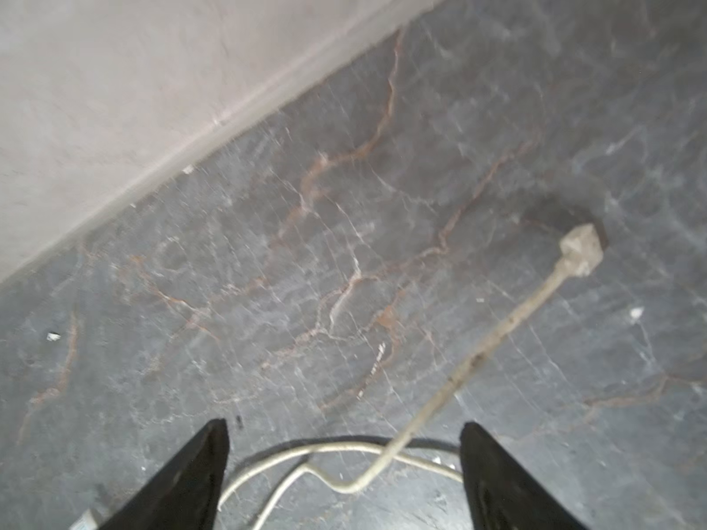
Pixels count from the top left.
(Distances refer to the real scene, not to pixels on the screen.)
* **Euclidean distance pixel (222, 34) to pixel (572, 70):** 0.16 m.
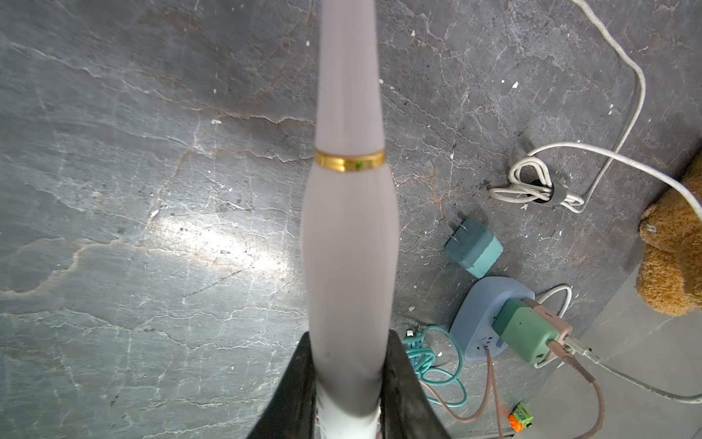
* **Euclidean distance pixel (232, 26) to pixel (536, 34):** 0.23 m.
